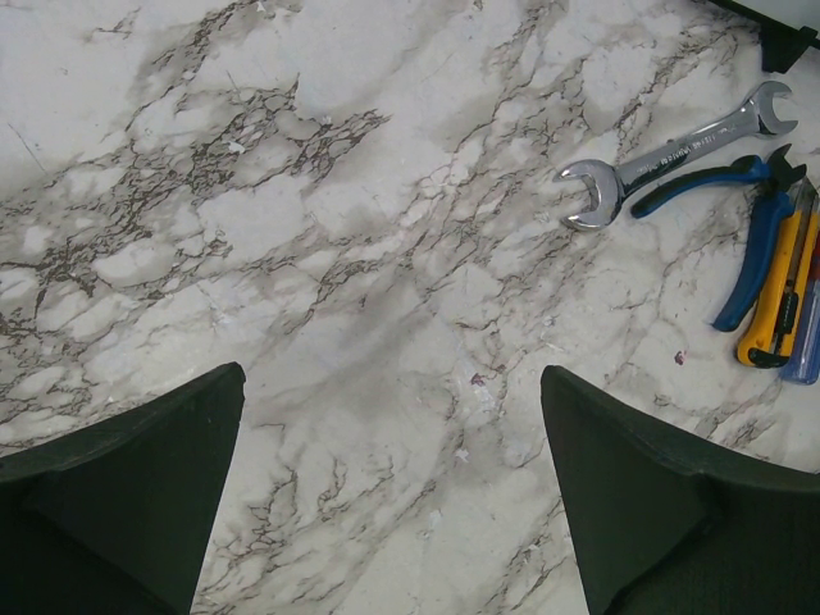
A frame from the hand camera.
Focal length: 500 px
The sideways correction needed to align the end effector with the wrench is 14cm right.
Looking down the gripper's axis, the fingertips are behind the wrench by 20cm.
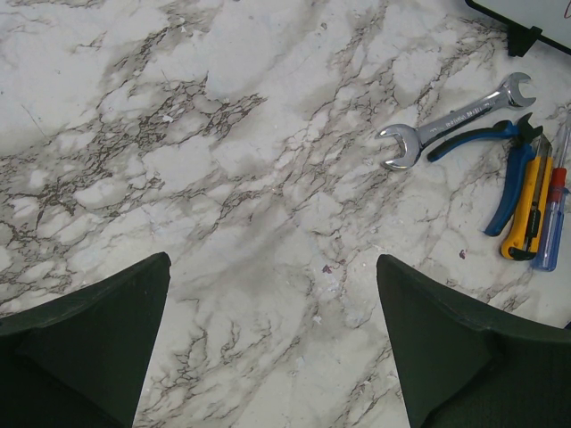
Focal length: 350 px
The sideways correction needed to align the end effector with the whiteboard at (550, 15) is 29cm right.
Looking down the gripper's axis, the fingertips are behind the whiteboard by 33cm.
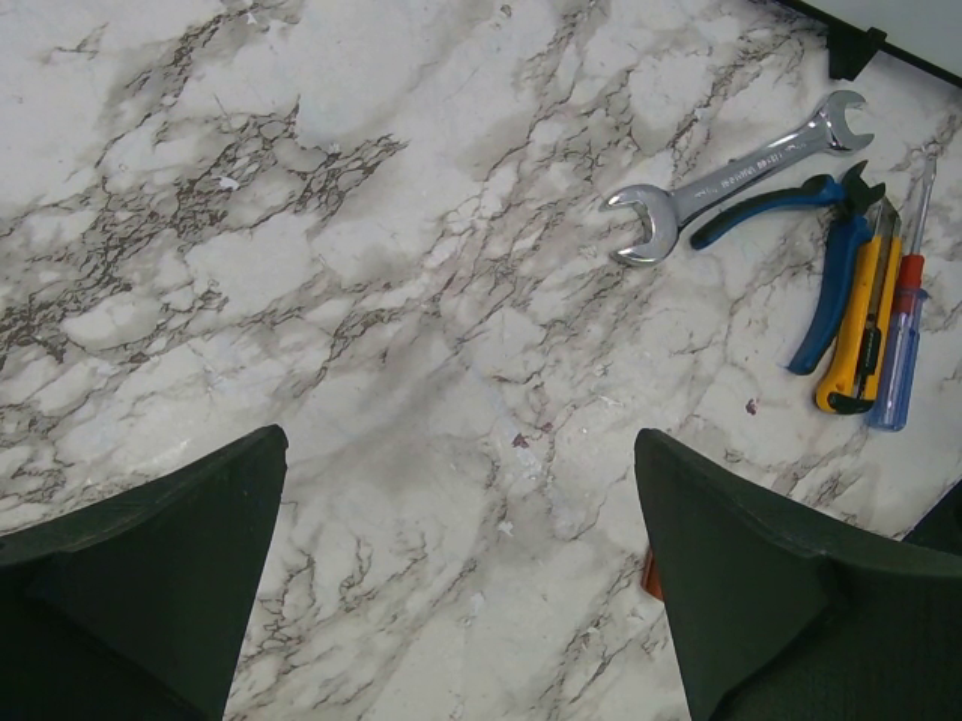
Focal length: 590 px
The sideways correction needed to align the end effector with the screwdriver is 27cm right.
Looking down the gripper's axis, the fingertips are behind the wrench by 21cm.
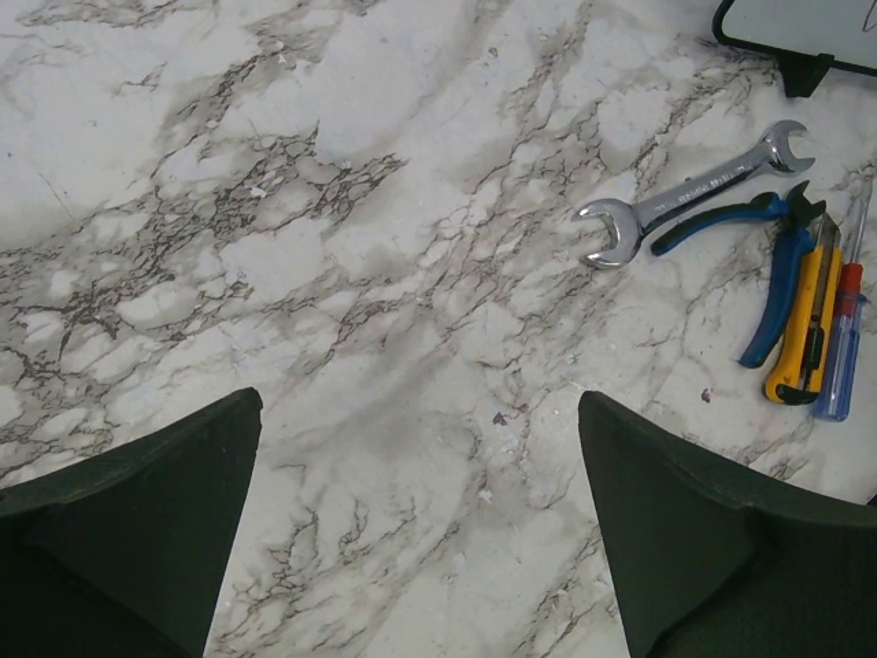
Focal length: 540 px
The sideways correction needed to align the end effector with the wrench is 13cm right.
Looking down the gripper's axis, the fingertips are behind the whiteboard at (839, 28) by 33cm.
